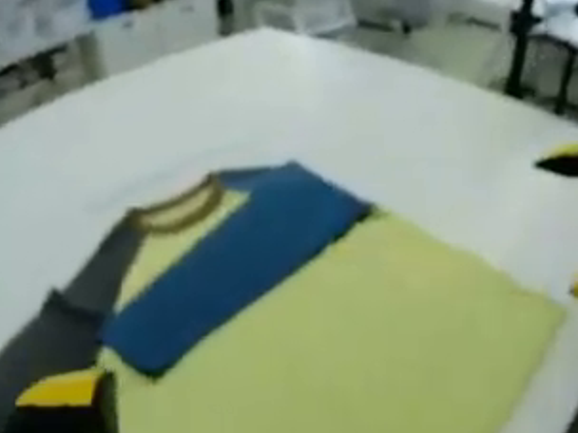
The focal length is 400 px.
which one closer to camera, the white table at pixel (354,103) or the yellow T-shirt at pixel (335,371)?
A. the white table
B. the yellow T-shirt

B

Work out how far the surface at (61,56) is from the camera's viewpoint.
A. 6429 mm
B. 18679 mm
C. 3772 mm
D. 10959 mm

C

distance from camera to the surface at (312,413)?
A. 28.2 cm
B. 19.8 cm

A

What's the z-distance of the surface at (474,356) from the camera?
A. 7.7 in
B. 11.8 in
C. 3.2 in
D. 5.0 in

B

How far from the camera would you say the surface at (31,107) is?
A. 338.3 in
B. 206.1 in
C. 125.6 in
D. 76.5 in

C

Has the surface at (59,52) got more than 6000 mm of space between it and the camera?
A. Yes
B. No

B

